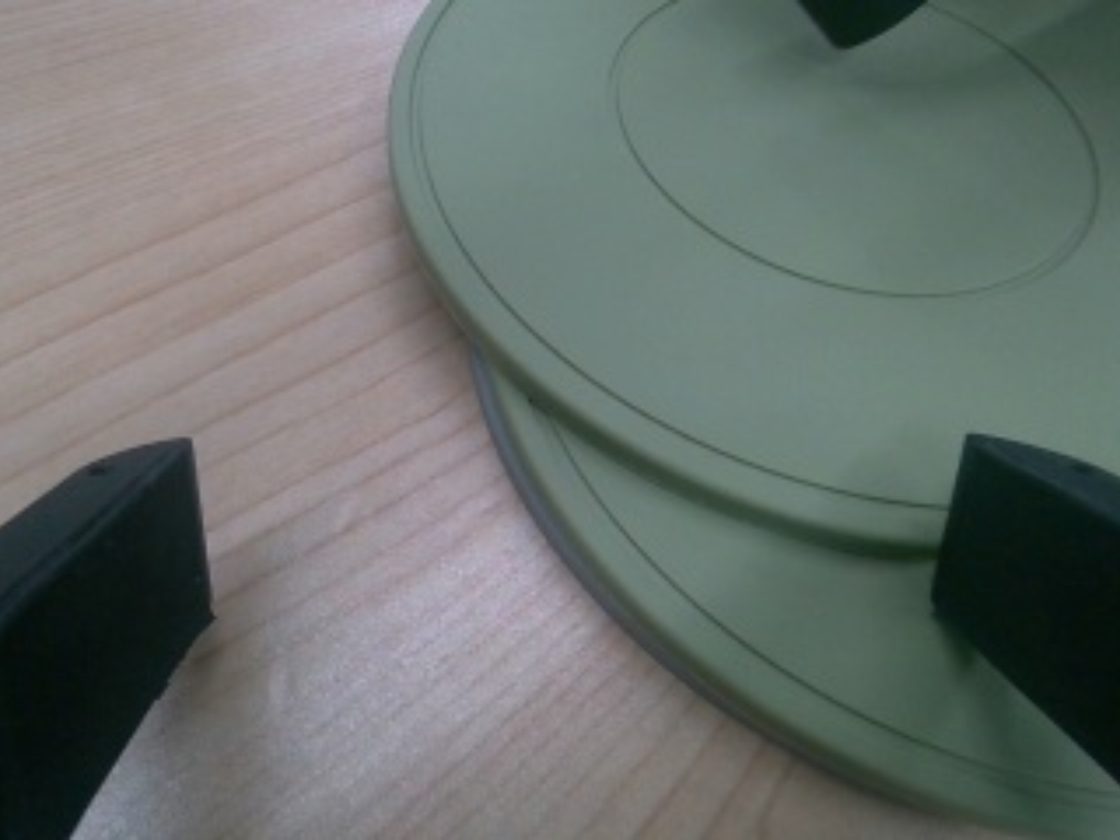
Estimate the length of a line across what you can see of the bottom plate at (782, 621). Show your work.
Physical size ≈ 2.5 cm
Edge pixels: (761, 731), (840, 552)
Apparent size = √((840 − 761)² + (731 − 552)²) = 196 px
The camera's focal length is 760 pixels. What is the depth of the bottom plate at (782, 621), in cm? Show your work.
Distance = focal length × physical size / apparent size = 760 × 2.5 / 196 = 9.7 cm
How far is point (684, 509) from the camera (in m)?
0.100
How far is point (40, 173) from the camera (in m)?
0.141
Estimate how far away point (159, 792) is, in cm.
9.2
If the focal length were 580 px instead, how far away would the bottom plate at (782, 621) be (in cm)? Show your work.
Distance = focal length × physical size / apparent size = 580 × 2.5 / 196 = 7.4 cm
